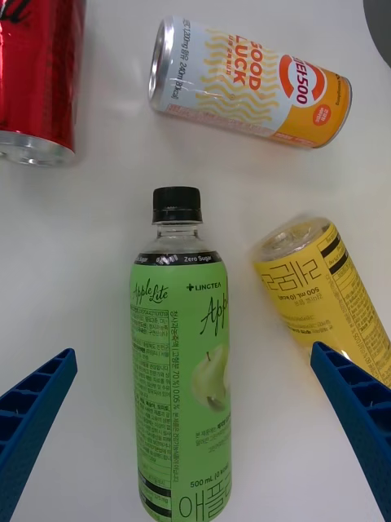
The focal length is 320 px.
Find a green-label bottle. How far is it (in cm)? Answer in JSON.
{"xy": [183, 367], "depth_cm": 18.1}
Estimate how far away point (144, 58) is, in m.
0.224
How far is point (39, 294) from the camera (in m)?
0.214
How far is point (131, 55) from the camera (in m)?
0.221
